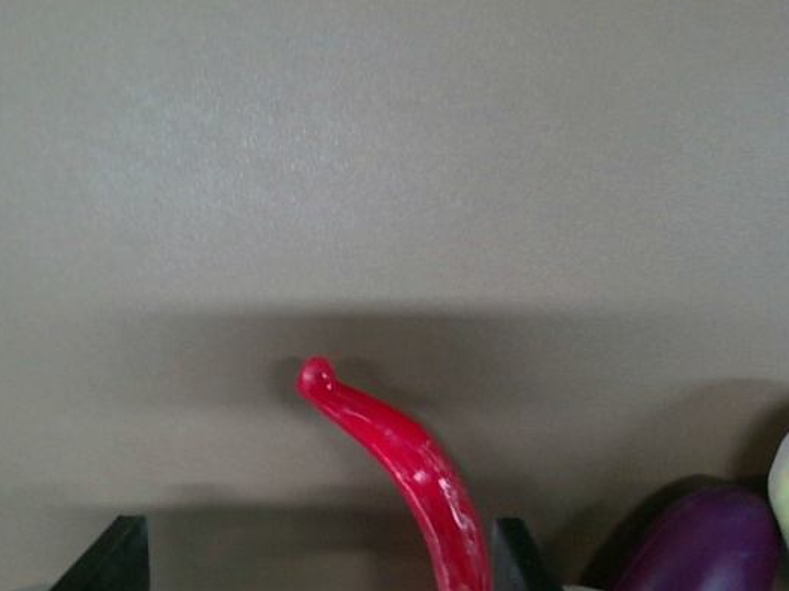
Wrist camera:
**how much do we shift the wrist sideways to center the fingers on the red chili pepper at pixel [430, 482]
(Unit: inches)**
right: 1.2

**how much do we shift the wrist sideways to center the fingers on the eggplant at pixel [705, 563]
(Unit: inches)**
right: 4.1

